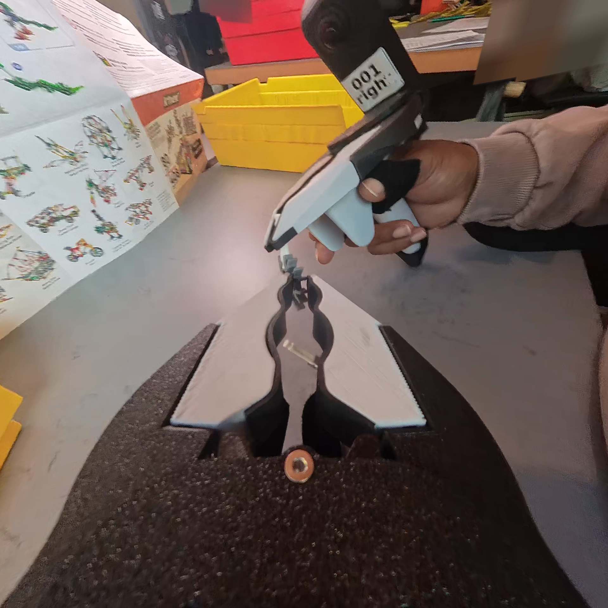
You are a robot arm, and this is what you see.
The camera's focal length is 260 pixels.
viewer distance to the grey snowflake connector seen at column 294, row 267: 5.9in.
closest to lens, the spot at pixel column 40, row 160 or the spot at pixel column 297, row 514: The spot at pixel column 297, row 514.
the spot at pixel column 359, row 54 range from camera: 7.3in.
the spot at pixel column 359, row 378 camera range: 3.0in.
